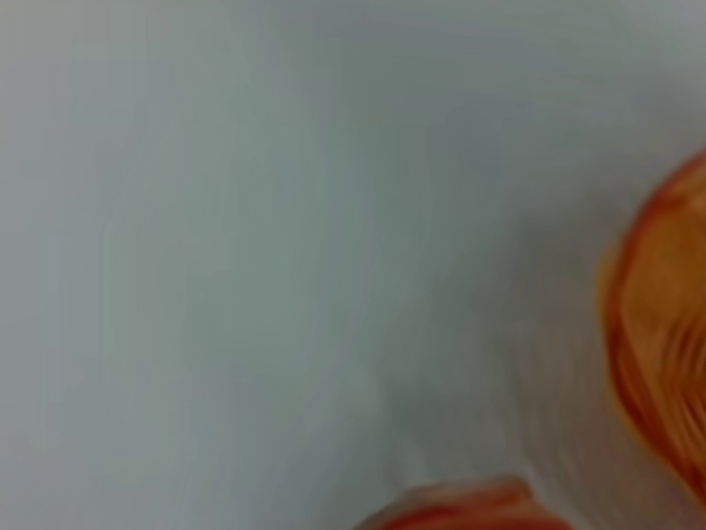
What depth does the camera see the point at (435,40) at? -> 34.2 cm
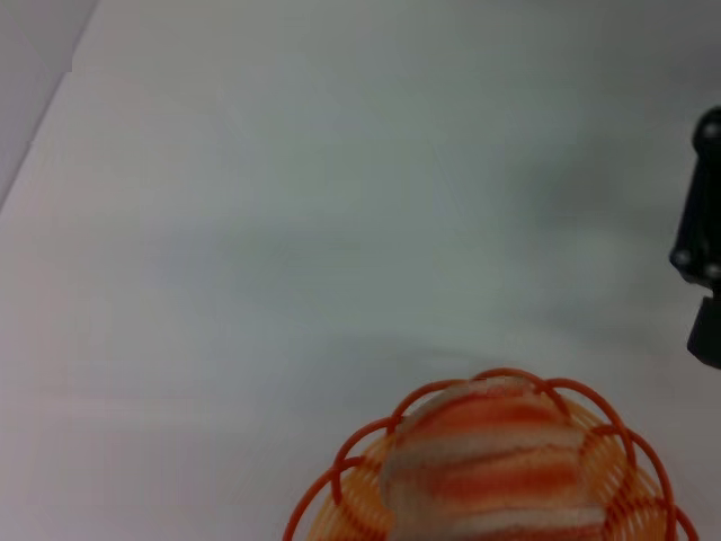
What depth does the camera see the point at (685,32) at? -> 42.2 cm
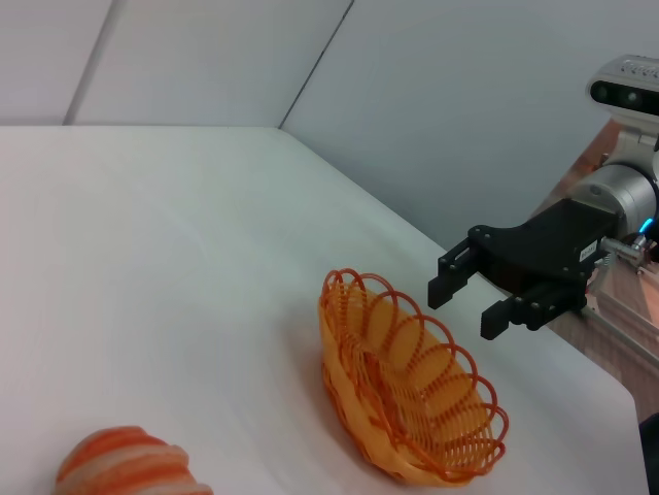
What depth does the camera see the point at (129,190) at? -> 52.0 cm
